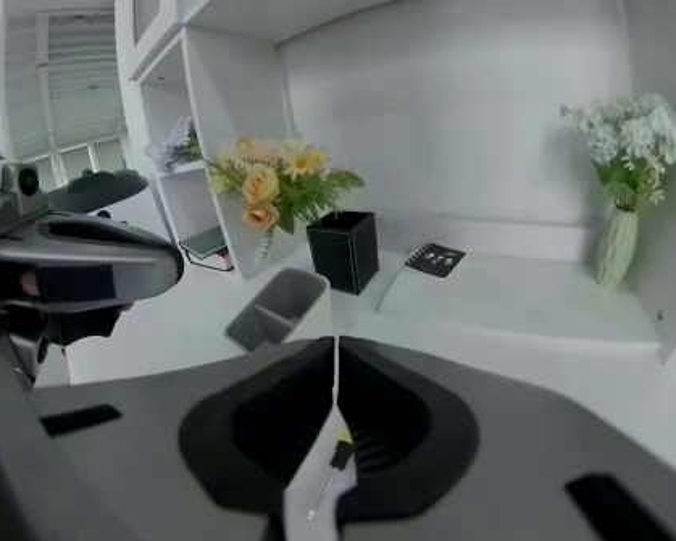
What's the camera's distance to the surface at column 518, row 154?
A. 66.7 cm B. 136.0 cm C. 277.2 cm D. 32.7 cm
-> D
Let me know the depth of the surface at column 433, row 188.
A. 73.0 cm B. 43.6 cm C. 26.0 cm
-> B
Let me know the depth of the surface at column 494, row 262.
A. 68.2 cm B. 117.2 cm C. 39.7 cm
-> C
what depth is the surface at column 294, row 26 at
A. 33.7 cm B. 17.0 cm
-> A
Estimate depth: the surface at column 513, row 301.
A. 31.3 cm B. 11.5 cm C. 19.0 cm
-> A
